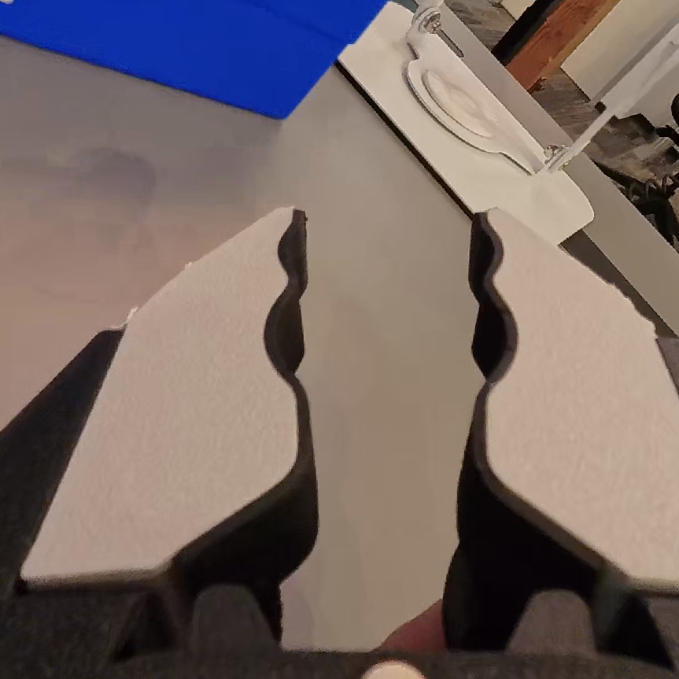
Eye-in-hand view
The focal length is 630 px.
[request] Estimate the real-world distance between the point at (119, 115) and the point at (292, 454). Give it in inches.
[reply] The 3D distance between the point at (119, 115) and the point at (292, 454) comes to 7.8 inches.
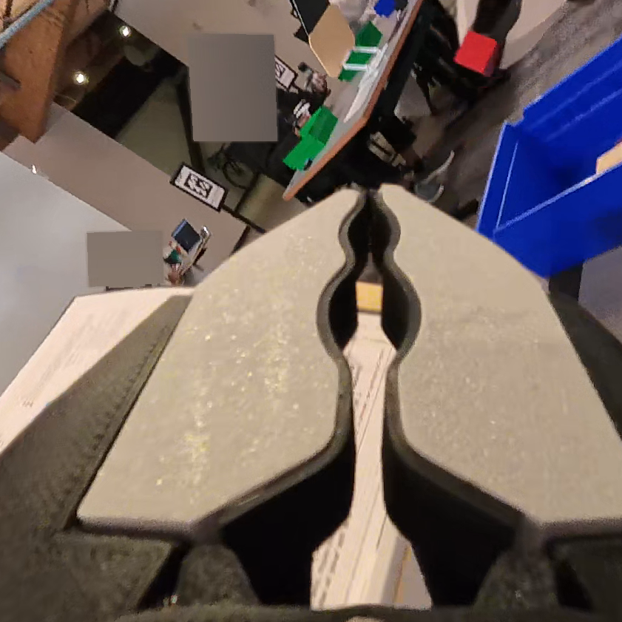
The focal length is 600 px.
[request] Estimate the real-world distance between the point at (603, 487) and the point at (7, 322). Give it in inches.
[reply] The 3D distance between the point at (603, 487) and the point at (7, 322) comes to 189.4 inches.
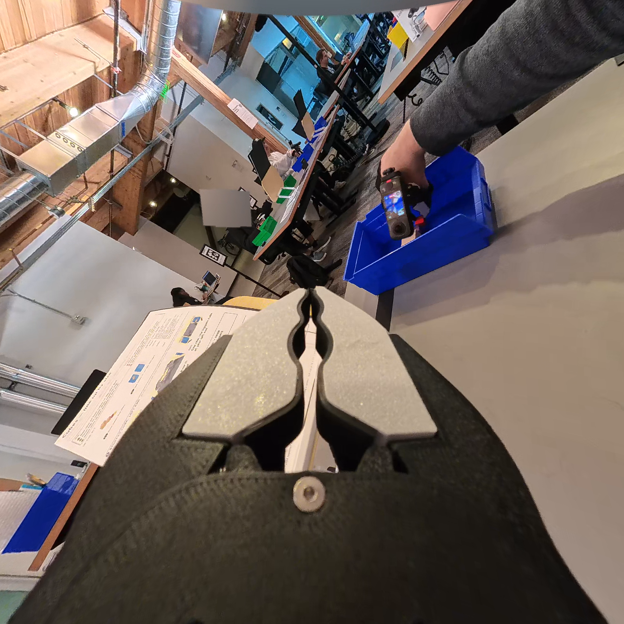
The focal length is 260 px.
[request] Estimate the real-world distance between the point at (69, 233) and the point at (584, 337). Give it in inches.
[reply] The 3D distance between the point at (69, 233) and the point at (584, 337) comes to 211.9 inches.
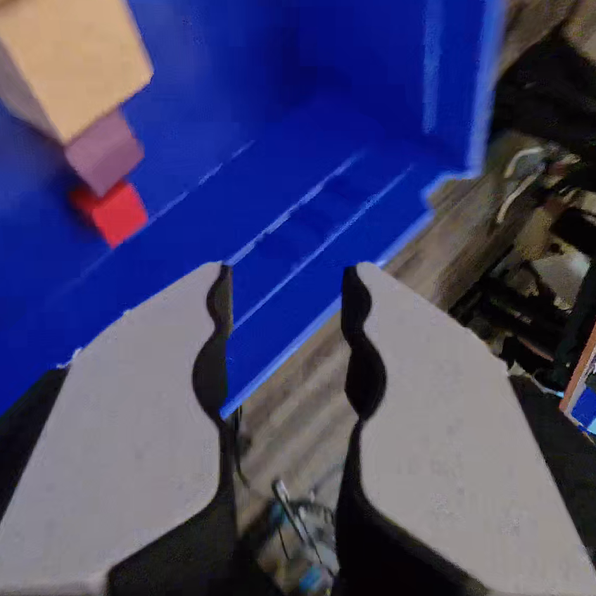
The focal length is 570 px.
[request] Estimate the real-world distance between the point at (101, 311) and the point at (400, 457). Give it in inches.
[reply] The 3D distance between the point at (101, 311) and the point at (400, 457) comes to 7.9 inches.
